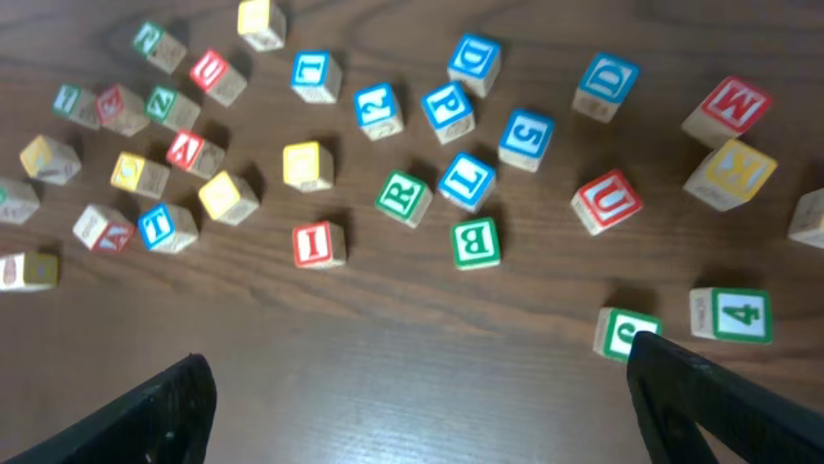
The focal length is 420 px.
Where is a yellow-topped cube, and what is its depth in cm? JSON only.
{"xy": [307, 159], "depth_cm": 32.6}
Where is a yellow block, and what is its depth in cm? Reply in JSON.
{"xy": [739, 172], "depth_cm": 25.4}
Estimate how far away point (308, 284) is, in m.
0.341
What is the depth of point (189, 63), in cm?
41.0
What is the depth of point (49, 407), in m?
0.382
